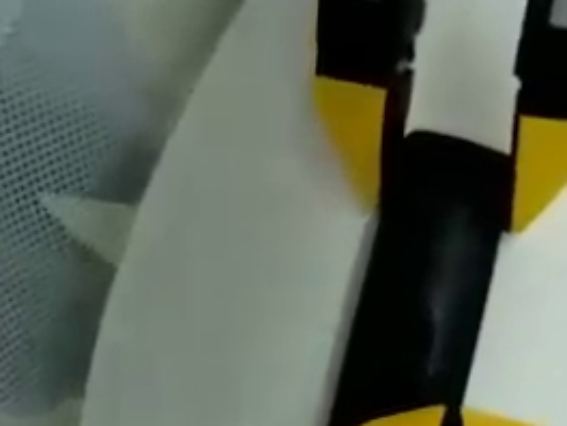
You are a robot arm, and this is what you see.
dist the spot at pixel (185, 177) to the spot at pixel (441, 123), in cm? 10.1 centimetres
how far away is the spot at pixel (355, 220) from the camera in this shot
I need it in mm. 153 millimetres
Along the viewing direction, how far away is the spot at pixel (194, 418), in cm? 15.8 centimetres
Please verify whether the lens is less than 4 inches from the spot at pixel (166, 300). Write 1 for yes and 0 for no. 0
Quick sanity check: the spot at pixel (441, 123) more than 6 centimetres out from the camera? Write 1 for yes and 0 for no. 1
